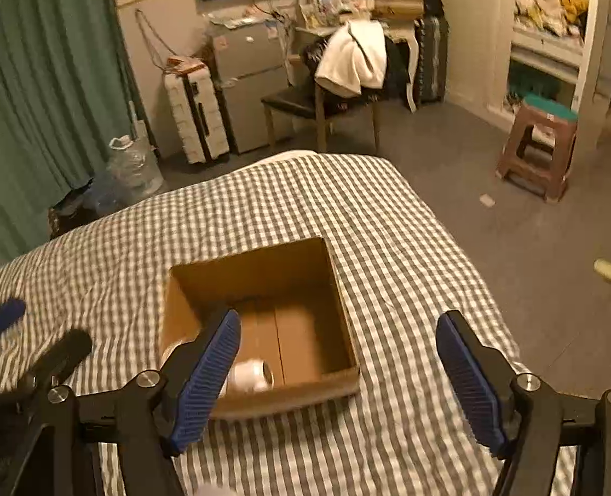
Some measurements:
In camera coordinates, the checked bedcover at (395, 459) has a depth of 33.4 centimeters.
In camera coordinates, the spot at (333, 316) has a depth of 46.5 centimeters.
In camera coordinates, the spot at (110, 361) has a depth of 43.7 centimeters.
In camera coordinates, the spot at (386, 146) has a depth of 186.5 centimeters.
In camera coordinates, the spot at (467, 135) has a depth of 189.4 centimeters.
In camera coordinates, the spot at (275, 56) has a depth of 161.1 centimeters.
